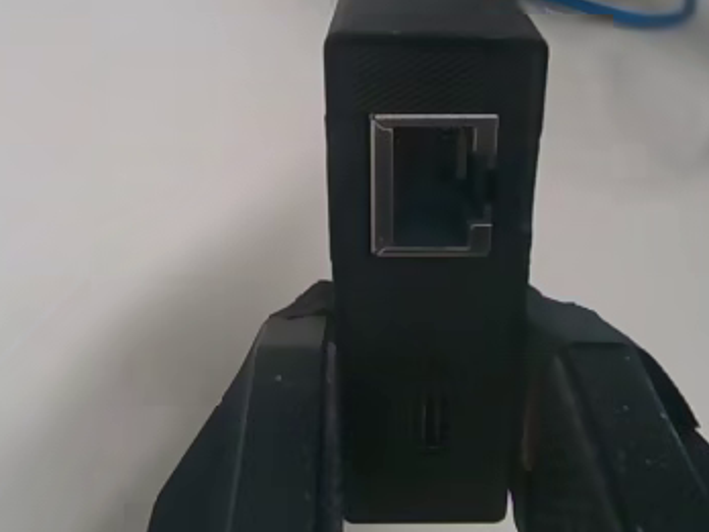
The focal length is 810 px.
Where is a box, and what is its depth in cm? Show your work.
Pixel: (434, 231)
Endpoints: (331, 238), (530, 238)
Span in the image = 530 - 331 = 199 px
Physical span: about 2.0 cm
Distance from the camera = focal length * physical span / span in the image = 810 * 2.0 / 199 = 8.1 cm
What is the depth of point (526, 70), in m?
0.07
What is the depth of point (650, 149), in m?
0.26
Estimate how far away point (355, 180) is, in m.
0.08
